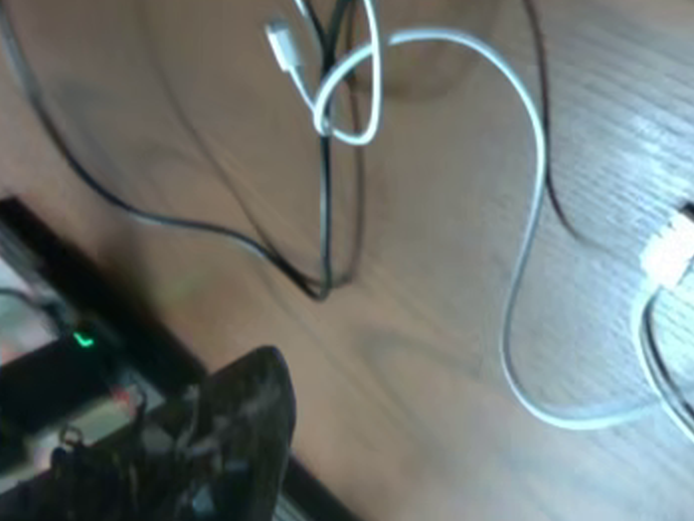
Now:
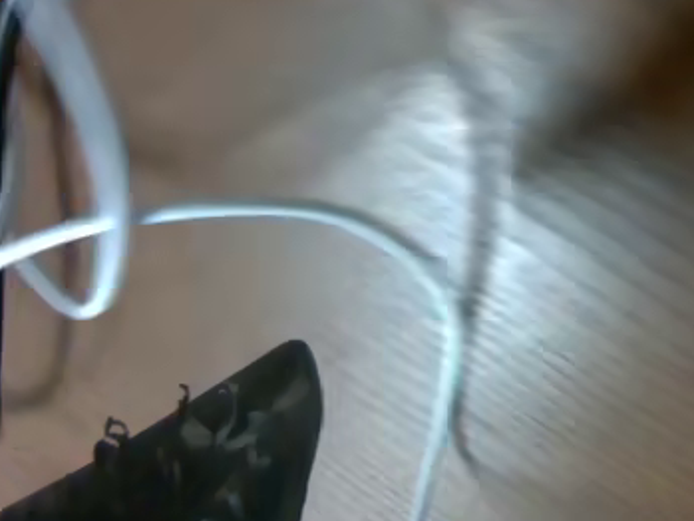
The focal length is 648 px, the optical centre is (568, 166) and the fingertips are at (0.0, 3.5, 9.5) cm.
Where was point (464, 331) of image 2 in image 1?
[544, 126]
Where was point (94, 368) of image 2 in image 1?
[377, 249]
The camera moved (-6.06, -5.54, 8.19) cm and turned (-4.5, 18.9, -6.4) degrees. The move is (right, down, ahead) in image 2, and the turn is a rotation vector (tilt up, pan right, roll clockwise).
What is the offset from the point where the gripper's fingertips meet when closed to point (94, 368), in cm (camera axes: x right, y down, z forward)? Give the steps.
In image 1: (377, 249)
Lens distortion: small
With the camera's turn undone = (377, 249) rotated by (4.5, -18.9, 6.4) degrees = (104, 169)
Parallax in y = 169 - 368 = -199 px
Pixels from centre = 169 - 166 = 3 px
Depth = (focal length * move down - pixels from centre * move ahead) / parallax = (648 * (-5.54) - 3 * 8.19) / (-199) = (-3589.92 - 24.57) / (-199) = -3614.49 / (-199) = 18.2 cm
Right of the camera: about -13.5 cm
Down from the camera: about 5.7 cm
Offset = (right, down, depth) - fingertips = (-13.5, 5.7, 18.2) - (0.0, 3.5, 9.5) = (-13.5, 2.2, 8.7) cm
Between the fingers? no
